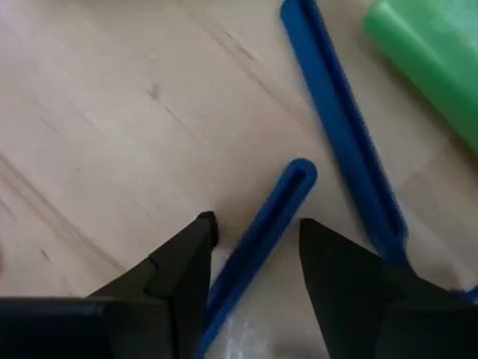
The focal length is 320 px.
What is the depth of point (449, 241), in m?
0.105
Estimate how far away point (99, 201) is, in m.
0.108
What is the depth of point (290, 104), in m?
0.106
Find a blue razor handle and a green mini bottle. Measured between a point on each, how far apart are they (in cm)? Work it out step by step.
Blue razor handle: at (270, 213), depth ≈ 10.3 cm
Green mini bottle: at (464, 80), depth ≈ 8.7 cm
Offset in the image plane ≈ 6.4 cm
Depth offset = 10.3 - 8.7 = 1.6 cm
Total distance = sqrt(offset in the image plane^2 + depth offset^2) = sqrt(6.4^2 + 1.6^2) = 6.6 cm
